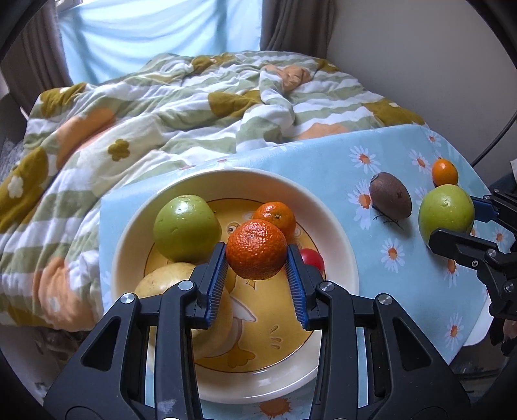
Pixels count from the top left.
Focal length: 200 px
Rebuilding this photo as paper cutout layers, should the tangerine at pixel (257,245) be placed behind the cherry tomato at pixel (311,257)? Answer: no
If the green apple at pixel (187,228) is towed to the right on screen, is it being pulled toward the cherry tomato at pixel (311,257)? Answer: yes
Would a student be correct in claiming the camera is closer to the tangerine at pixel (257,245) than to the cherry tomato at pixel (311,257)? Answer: yes
